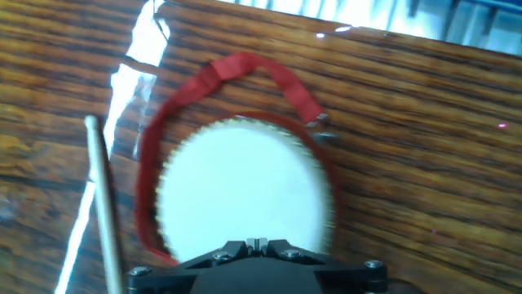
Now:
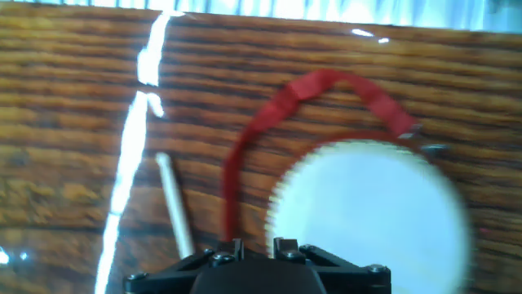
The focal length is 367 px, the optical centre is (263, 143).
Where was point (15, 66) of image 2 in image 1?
out of view
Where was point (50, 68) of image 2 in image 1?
out of view
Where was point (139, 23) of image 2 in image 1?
out of view
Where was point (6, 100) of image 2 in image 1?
out of view
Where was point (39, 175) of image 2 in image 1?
out of view
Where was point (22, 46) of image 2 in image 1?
out of view
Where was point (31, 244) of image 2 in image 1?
out of view
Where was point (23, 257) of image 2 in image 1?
out of view
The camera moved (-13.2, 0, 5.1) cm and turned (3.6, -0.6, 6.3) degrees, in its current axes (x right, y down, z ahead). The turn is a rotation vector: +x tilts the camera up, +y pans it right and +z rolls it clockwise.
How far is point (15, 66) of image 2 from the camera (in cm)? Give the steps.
In image 1: out of view, so can't triangulate
Depth by eye ≈ 48.4 cm
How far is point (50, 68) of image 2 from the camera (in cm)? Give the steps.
In image 1: out of view, so can't triangulate
Depth by eye ≈ 47.4 cm
